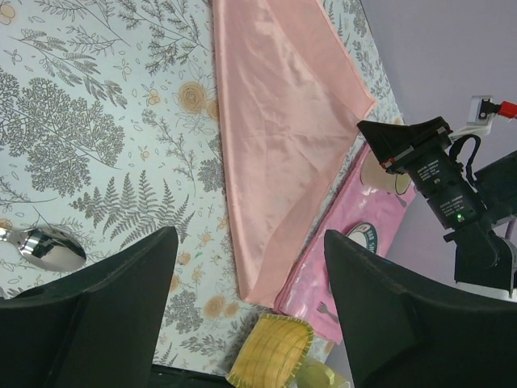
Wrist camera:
<question>so is the spoon at pixel x=49, y=248 left of the tool tip or what
Answer yes or no.</question>
<answer>yes</answer>
<question>Tell me the gap between the fingertips and the pink cloth at pixel x=295, y=99.</question>
<answer>Looks like 41.9 cm.</answer>
<question>Please estimate how far the spoon at pixel x=49, y=248 lies ahead of the gripper tips along its pointing axis.</question>
<answer>About 7.8 cm along the axis.</answer>
